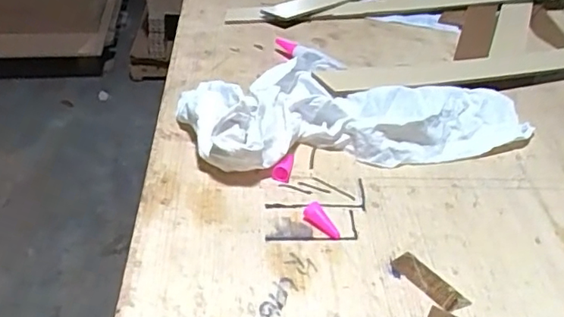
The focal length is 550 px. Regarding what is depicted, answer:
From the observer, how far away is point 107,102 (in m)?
1.95

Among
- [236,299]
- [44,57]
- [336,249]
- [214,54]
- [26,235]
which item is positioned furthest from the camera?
[44,57]

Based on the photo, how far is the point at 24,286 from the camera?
1.37m

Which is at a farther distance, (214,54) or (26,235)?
(26,235)

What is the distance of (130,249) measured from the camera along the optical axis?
0.41 metres

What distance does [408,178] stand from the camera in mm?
486

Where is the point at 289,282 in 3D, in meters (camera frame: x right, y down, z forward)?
(0.006, 0.089, 0.392)

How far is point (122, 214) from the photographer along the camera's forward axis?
160.0cm

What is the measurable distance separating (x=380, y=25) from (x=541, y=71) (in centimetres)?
20.8

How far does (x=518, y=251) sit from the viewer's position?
1.392ft

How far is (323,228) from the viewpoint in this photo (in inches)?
16.93

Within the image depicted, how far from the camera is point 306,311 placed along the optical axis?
14.71 inches

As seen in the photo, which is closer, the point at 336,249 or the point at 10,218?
the point at 336,249

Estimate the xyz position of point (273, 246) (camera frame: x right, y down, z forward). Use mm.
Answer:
(-7, 68, 419)

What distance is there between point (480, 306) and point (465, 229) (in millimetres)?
74

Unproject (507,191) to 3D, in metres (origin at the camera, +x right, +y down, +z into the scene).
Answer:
(0.198, 0.029, 0.481)

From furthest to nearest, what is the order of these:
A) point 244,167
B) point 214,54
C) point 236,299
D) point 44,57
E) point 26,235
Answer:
point 44,57
point 26,235
point 214,54
point 244,167
point 236,299

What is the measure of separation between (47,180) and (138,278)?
4.724 ft

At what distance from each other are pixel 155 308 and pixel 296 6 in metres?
0.47

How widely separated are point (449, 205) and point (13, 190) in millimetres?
1514

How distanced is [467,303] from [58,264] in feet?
4.10

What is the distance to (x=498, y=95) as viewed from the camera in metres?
0.57

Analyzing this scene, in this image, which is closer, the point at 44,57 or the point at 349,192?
the point at 349,192
